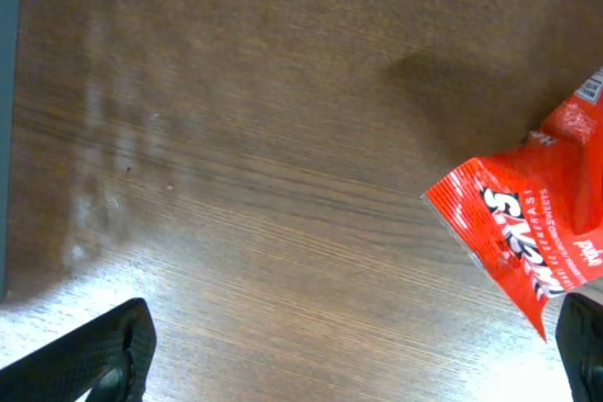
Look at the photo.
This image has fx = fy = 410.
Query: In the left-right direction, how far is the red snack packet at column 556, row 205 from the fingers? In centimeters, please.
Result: 8.8 to the right
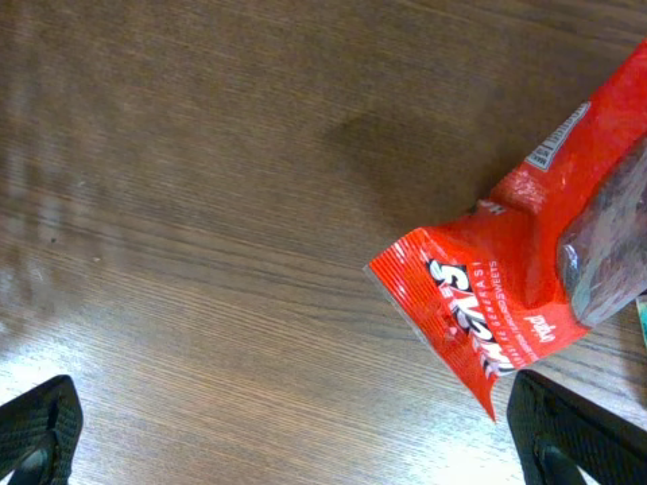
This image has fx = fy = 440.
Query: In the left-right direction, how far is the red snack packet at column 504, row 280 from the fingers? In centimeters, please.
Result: 8.7 to the right
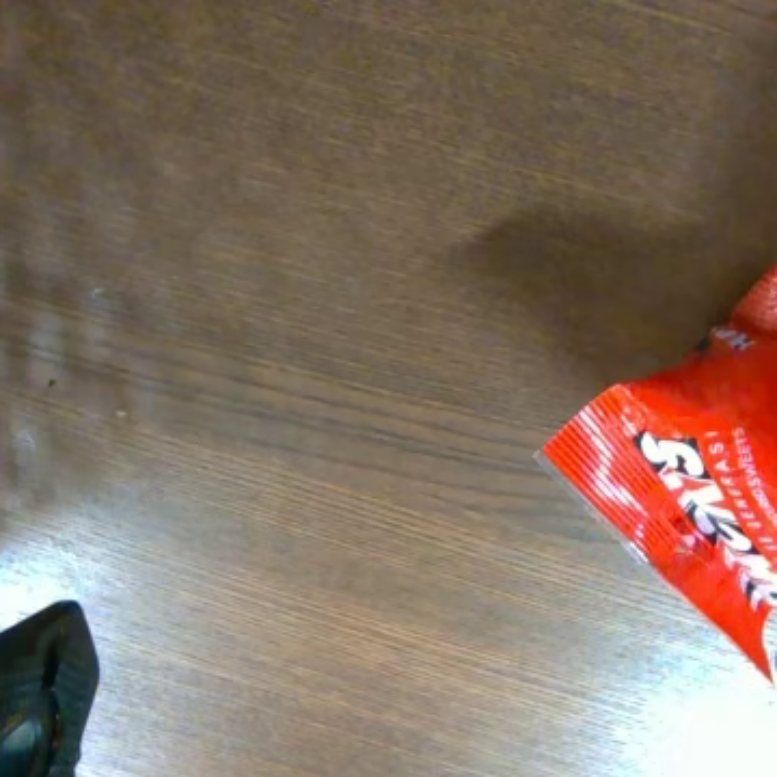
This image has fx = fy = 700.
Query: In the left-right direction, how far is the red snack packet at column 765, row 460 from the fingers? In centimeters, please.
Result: 8.4 to the right
